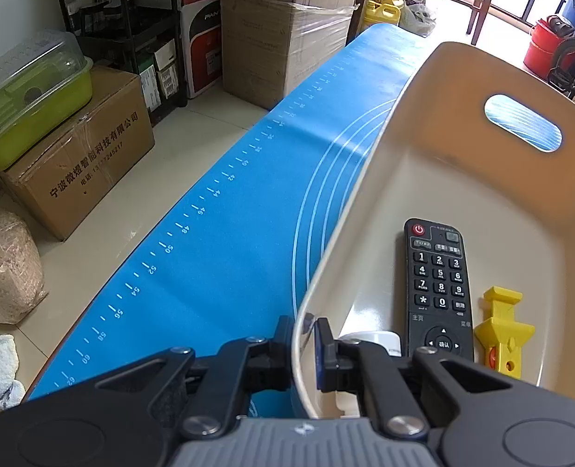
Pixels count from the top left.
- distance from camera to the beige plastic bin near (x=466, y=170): 30 centimeters
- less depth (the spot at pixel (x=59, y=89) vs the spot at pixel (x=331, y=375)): the spot at pixel (x=331, y=375)
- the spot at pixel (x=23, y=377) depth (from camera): 56 centimeters
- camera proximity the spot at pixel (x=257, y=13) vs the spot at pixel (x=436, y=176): the spot at pixel (x=436, y=176)
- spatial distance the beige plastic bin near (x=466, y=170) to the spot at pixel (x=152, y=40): 87 centimeters
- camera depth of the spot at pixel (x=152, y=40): 79 centimeters
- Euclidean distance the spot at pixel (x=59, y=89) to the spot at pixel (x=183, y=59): 43 centimeters
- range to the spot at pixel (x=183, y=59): 91 centimeters
